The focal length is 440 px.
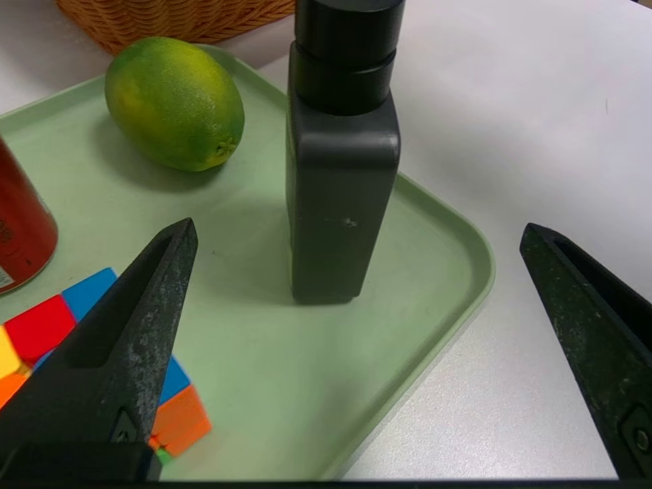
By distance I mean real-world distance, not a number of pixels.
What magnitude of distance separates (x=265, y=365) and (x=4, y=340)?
98mm

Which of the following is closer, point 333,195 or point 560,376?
point 333,195

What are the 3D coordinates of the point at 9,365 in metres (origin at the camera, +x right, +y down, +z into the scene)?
(-0.097, 0.037, 0.132)

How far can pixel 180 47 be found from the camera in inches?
8.91

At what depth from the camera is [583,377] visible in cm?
9.5

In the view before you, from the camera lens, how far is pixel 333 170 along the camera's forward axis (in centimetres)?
14.0

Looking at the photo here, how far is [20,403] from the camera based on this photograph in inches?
2.60

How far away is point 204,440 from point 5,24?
0.355 m

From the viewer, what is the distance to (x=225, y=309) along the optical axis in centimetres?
21.0

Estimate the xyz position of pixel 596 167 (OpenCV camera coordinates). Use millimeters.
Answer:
(183, -52, 295)

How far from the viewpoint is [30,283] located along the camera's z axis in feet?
0.682

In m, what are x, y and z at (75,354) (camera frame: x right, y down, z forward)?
(-0.044, 0.019, 0.075)

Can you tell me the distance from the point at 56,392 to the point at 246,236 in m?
0.170

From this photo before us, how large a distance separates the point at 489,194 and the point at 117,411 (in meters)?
0.249

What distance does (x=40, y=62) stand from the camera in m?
0.311

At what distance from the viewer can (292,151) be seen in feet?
0.470

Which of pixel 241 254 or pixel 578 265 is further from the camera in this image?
pixel 241 254

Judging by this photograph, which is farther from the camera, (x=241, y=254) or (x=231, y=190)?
(x=231, y=190)

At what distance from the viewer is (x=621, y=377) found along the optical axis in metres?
0.081

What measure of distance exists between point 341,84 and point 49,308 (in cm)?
12.0

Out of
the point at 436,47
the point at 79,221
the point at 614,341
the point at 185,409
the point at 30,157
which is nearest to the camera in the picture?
the point at 614,341

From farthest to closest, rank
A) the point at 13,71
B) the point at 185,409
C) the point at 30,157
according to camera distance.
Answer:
1. the point at 13,71
2. the point at 30,157
3. the point at 185,409

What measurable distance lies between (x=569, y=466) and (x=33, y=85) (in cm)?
38.1
